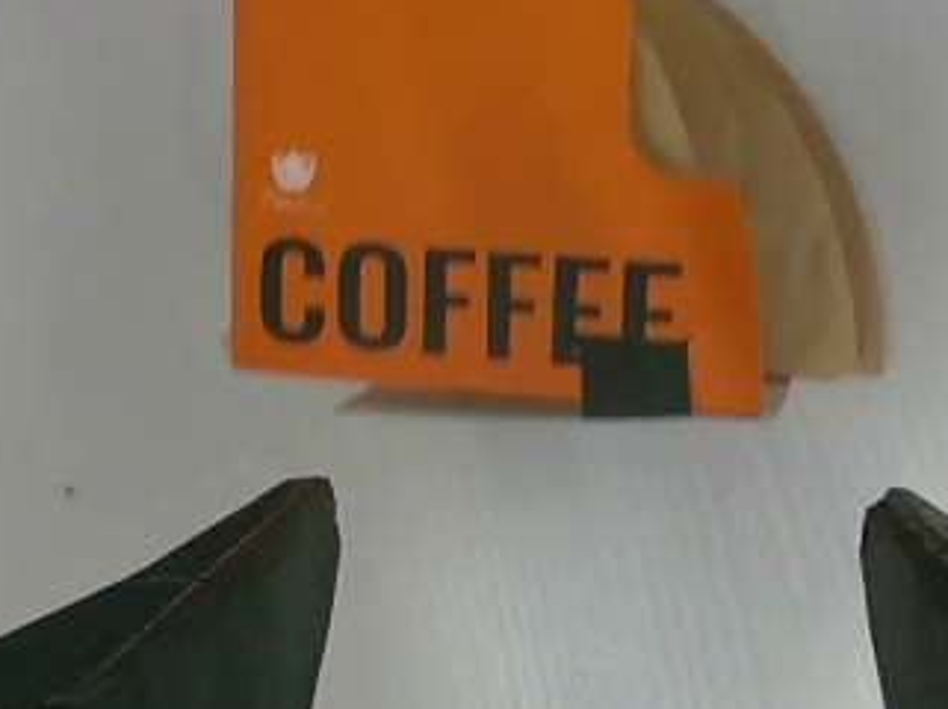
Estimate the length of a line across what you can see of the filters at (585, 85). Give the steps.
Real size ≈ 13.5 cm
Edges: (237, 81), (798, 89)
Size in pixels = √((798 − 237)² + (89 − 81)²) = 561 px
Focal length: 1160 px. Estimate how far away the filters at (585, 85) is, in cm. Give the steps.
Distance = focal length × real size ÷ size in pixels = 1160 × 13.5 ÷ 561 = 27.9 cm
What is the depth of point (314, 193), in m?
0.258
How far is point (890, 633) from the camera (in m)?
0.136
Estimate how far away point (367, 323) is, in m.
0.260
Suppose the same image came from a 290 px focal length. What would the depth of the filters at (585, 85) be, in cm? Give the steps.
Distance = focal length × real size ÷ size in pixels = 290 × 13.5 ÷ 561 = 7.0 cm
